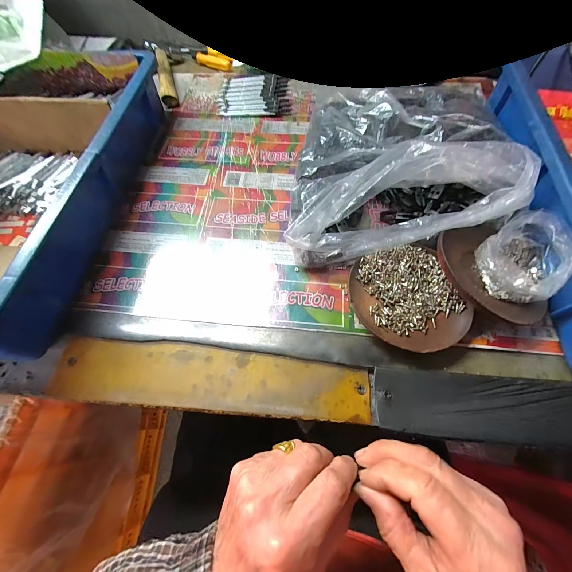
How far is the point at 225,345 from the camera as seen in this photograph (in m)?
0.252

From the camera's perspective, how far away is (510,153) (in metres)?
0.261

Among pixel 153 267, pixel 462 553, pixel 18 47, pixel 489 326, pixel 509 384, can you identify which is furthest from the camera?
pixel 18 47

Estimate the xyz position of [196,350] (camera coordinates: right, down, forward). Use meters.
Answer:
(-0.086, 0.062, 0.255)

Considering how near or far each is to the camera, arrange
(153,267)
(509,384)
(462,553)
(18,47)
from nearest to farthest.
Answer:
1. (462,553)
2. (509,384)
3. (153,267)
4. (18,47)

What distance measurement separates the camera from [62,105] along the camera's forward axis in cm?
31.6

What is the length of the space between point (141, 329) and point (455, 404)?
0.962 feet

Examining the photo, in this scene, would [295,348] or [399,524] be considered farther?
[295,348]

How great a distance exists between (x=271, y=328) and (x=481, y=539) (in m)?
0.187

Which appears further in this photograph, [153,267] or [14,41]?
[14,41]

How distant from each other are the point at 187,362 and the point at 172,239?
150mm

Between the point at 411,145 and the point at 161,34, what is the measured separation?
0.529 metres

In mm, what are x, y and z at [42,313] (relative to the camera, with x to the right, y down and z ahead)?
(-244, 28, 265)

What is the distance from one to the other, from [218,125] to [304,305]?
12.84 inches

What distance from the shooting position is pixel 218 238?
1.034ft

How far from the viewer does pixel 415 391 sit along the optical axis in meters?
0.224

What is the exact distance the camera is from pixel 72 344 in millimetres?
257

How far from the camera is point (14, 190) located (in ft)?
1.040

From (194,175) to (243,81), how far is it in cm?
22.2

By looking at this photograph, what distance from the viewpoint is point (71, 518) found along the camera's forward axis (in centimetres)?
41.0

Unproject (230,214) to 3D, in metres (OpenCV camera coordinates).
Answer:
(-0.070, -0.090, 0.331)

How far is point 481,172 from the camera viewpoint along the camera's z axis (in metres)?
0.276

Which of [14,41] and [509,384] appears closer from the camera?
[509,384]
